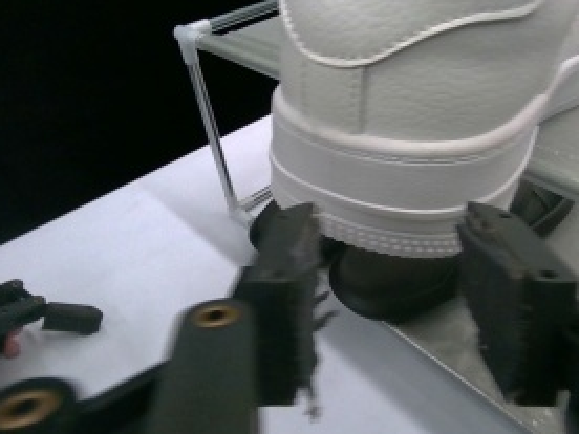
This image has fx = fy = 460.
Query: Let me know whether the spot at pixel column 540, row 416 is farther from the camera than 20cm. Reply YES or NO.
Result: YES
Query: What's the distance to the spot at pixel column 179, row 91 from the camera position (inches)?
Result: I'd estimate 52.1in.
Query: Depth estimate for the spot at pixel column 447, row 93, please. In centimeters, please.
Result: Roughly 17.1cm from the viewpoint.
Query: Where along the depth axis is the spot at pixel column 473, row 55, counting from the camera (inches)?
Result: It's roughly 6.5in from the lens.
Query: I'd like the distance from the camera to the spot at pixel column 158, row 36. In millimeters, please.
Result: 1232mm from the camera.
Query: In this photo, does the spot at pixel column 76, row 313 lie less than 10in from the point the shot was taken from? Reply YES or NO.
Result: NO
